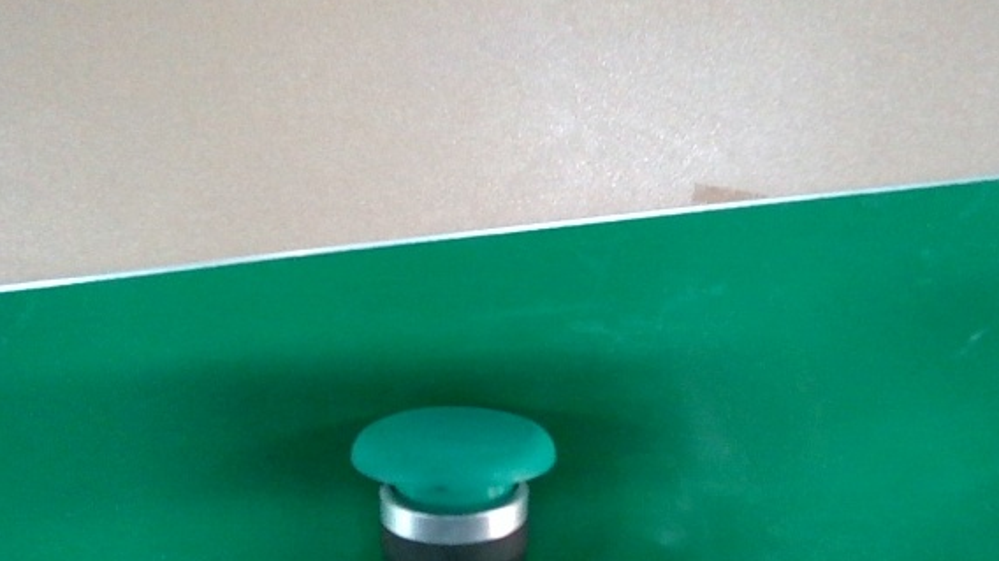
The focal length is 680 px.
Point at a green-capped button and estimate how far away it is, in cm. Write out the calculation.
Pixel: (449, 458)
Edges: (352, 459), (554, 459)
Size in pixels = 554 - 352 = 202 px
Actual size ≈ 4.1 cm
Depth = focal length * actual size / size in pixels = 680 * 4.1 / 202 = 13.8 cm
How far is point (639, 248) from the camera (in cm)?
14.4
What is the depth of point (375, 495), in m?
0.15
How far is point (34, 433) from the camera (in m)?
0.14
